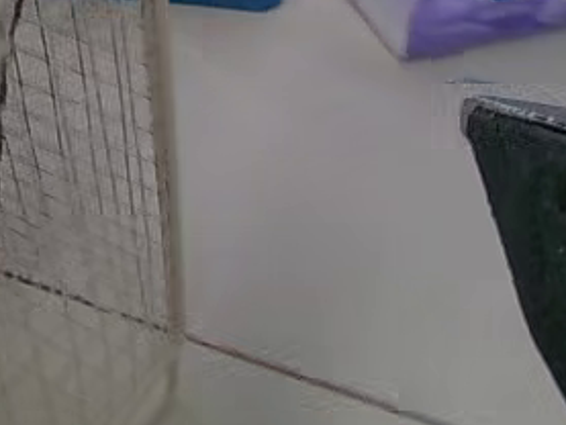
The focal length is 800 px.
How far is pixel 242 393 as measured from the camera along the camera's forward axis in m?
0.314

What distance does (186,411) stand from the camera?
0.306 metres

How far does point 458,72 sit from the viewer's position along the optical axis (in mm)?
460

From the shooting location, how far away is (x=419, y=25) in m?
0.457

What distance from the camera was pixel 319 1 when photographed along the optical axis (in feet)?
1.670

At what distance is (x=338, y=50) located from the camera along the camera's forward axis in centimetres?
47.2
